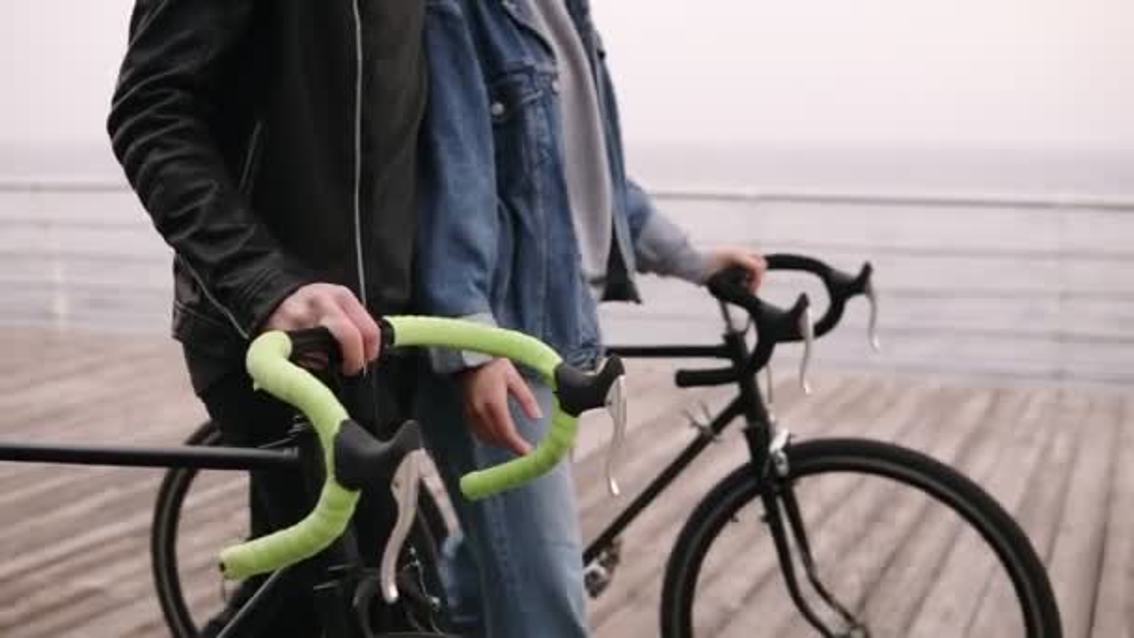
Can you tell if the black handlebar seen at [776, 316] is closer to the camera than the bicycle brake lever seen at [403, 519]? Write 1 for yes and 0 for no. 0
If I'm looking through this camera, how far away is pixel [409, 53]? About 2.0 meters
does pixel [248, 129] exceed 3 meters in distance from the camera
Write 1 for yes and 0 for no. 0
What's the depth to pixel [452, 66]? About 2.0 meters
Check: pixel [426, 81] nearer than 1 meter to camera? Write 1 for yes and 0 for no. 0
